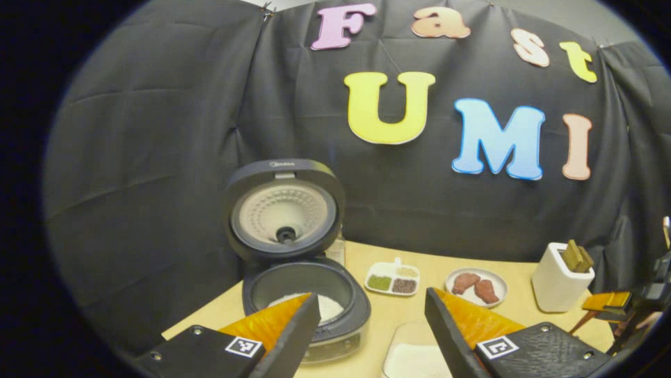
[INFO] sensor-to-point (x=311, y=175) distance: 15.2 inches
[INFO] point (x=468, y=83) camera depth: 25.8 inches
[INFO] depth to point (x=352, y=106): 33.8 inches
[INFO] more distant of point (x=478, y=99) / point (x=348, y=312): Point (x=478, y=99)
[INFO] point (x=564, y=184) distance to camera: 21.7 inches
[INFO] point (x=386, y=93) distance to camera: 31.3 inches
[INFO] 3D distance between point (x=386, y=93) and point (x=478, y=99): 14.3 inches
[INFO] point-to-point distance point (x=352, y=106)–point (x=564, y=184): 39.3 inches
